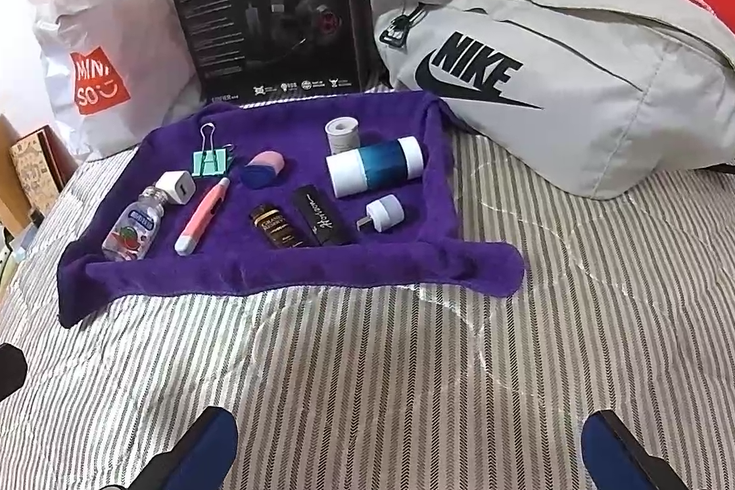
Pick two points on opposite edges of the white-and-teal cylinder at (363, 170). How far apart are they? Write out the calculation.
Real size ≈ 7.7 cm
Edge pixels: (329, 179), (423, 155)
Size in pixels = √((423 - 329)² + (179 - 155)²) = 97 px
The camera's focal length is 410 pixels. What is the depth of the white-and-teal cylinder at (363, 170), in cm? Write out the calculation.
Distance from the camera = focal length · real size / size in pixels = 410 · 7.7 / 97 = 32.5 cm
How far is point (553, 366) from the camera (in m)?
0.24
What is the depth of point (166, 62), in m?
0.36
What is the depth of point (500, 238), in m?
0.30
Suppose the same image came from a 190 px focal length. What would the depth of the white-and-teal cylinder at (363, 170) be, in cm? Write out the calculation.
Distance from the camera = focal length · real size / size in pixels = 190 · 7.7 / 97 = 15.1 cm
